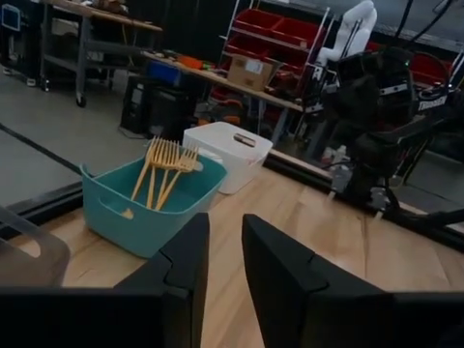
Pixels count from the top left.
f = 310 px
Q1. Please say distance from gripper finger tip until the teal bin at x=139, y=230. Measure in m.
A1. 0.240 meters

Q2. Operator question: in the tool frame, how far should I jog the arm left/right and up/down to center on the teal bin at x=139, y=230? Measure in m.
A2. left: 0.076 meters; down: 0.112 meters

